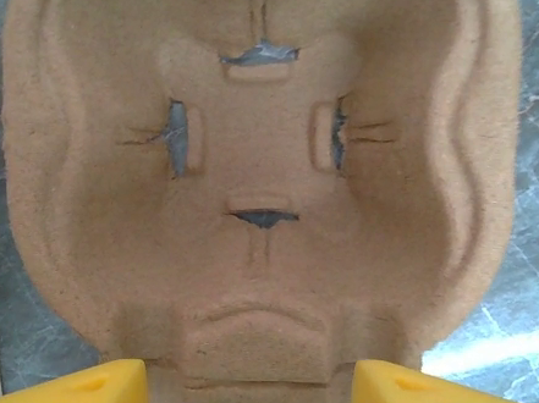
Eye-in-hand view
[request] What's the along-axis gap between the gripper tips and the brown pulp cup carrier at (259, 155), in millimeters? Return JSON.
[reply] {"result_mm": 59}
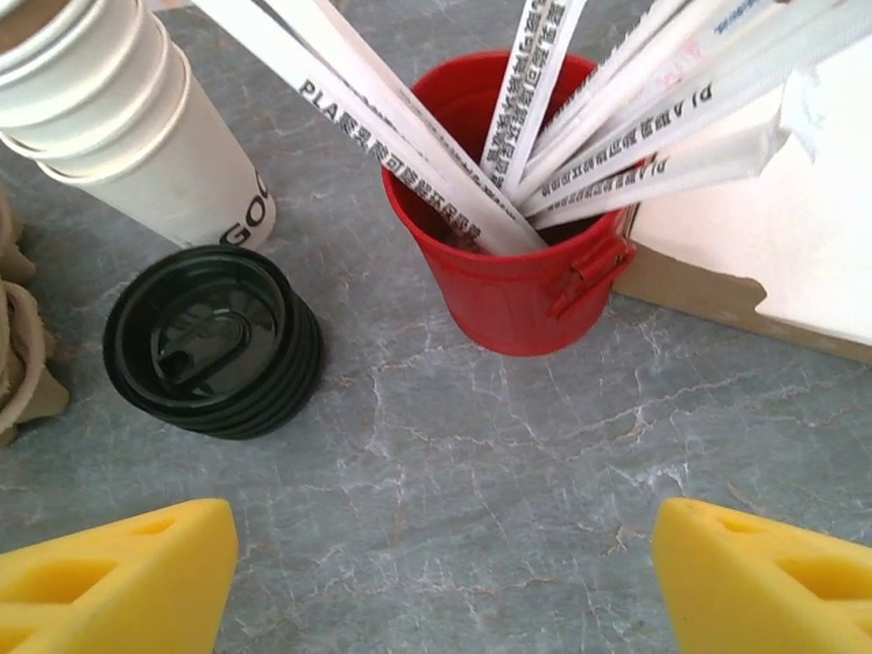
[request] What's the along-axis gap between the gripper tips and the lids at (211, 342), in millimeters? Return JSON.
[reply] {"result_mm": 167}
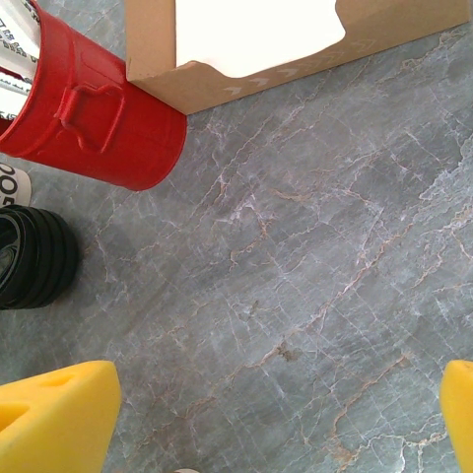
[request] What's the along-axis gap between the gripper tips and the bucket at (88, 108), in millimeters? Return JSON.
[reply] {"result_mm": 168}
